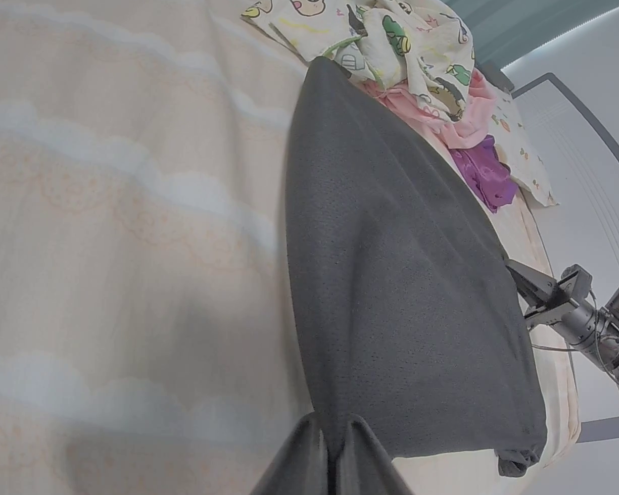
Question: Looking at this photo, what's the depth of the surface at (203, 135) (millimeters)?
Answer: Approximately 111mm

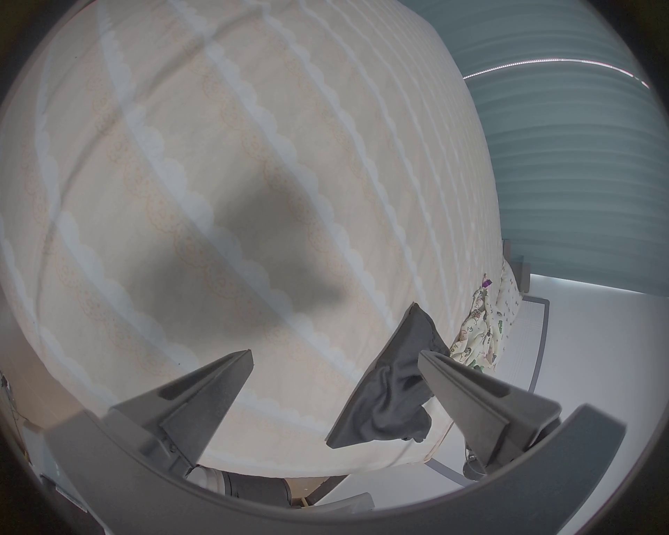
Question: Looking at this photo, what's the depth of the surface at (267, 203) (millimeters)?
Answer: Approximately 117mm

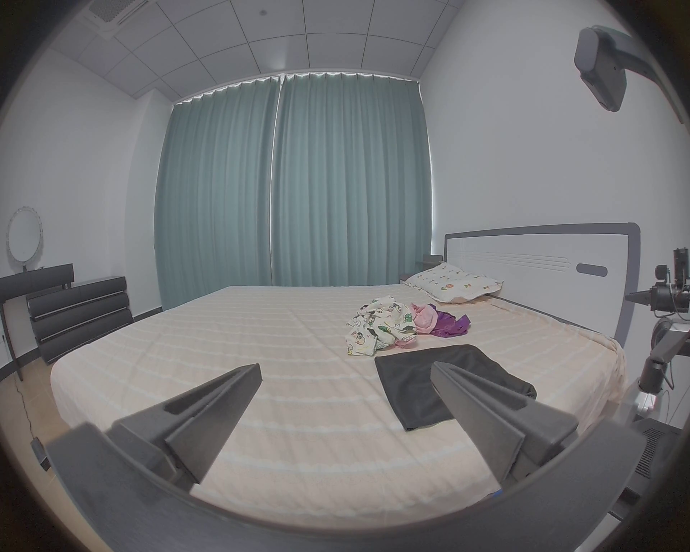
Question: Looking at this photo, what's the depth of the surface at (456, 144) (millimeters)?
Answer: Approximately 1252mm

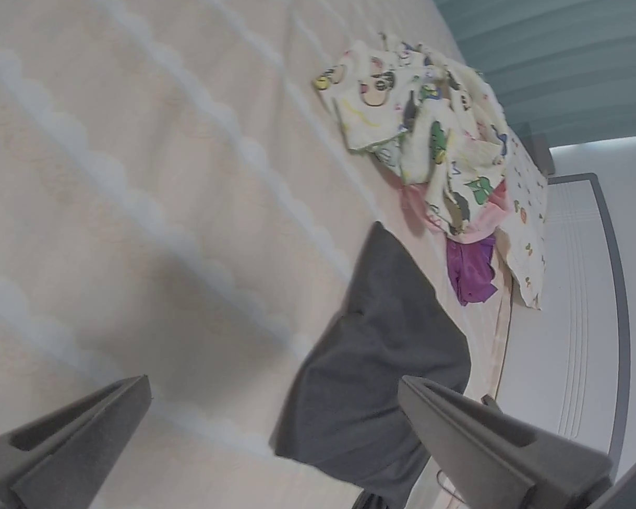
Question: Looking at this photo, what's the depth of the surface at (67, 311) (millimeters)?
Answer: Approximately 90mm

